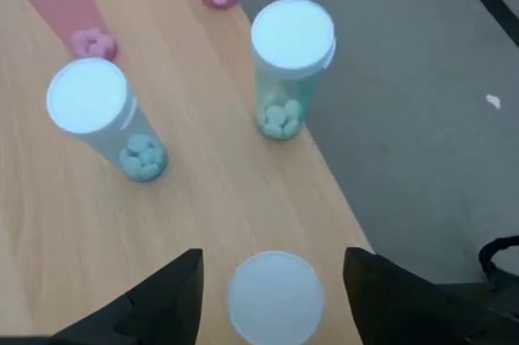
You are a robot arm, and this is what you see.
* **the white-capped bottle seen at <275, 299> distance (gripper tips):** 13mm
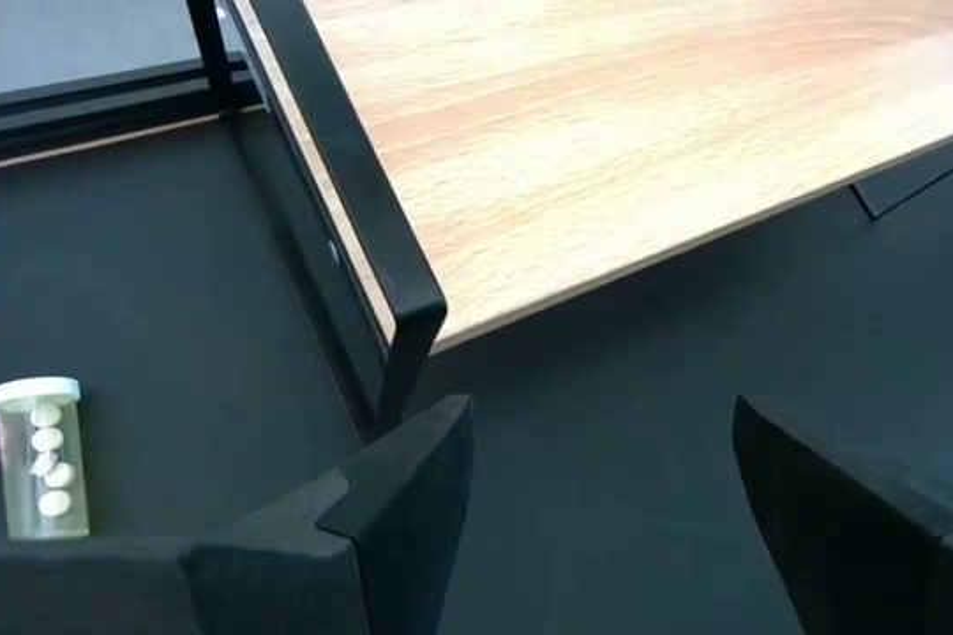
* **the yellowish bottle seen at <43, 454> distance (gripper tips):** 233mm
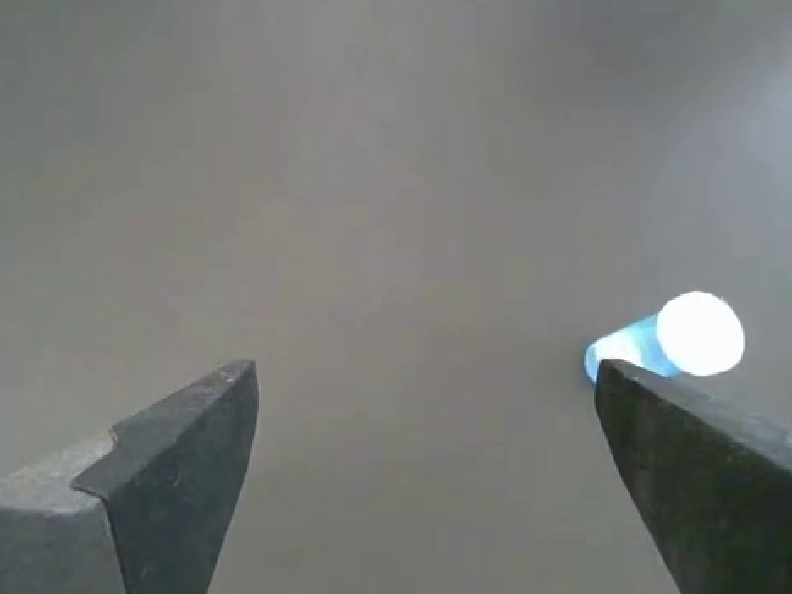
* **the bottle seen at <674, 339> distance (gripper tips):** 117mm
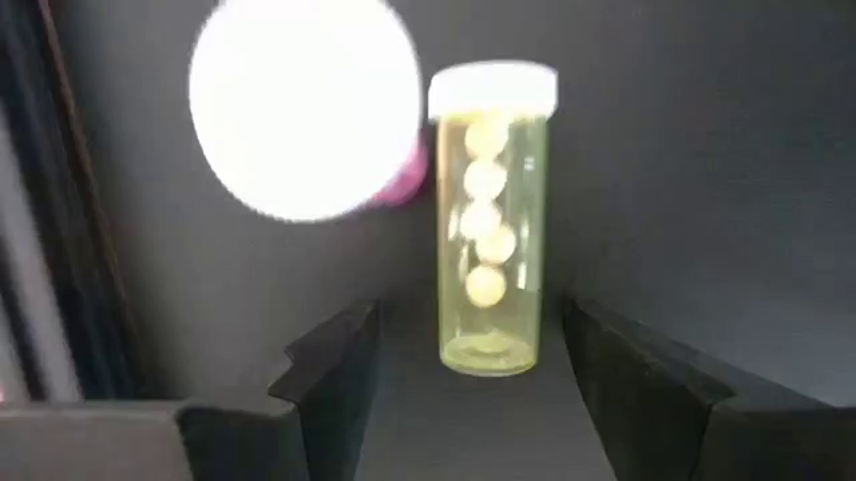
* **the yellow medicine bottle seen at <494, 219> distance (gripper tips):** 30mm
